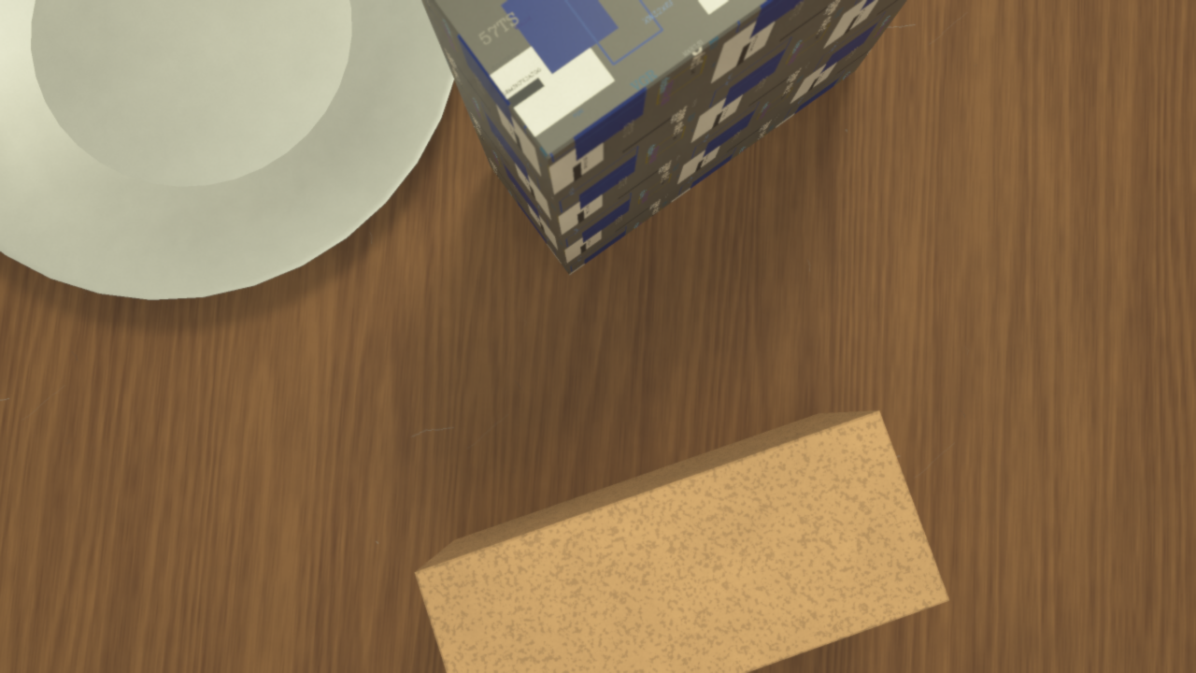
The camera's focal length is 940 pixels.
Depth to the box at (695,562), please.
Estimated at 34.3 centimeters.
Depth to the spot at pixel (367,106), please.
Estimated at 44.8 centimeters.
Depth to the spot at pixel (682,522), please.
Estimated at 34.4 centimeters.
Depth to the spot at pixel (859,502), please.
Estimated at 34.5 centimeters.
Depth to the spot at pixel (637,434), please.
Estimated at 44.4 centimeters.
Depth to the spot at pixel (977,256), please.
Estimated at 45.1 centimeters.
